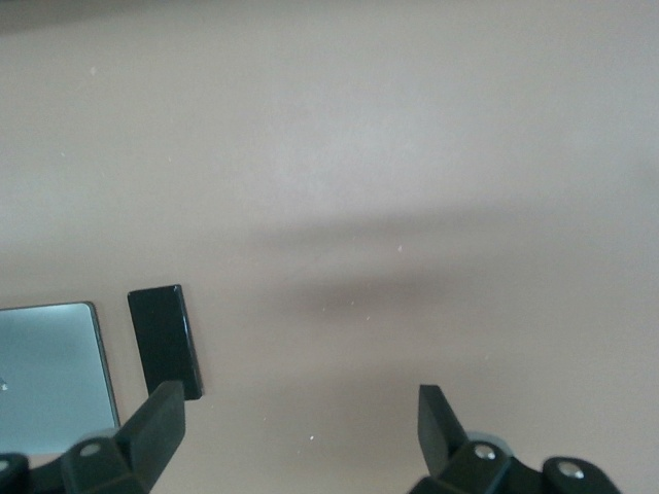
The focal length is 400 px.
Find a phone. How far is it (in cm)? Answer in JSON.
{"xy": [166, 339], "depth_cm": 52.9}
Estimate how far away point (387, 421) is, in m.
0.533
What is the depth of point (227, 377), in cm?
53.7
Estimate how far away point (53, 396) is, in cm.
54.8
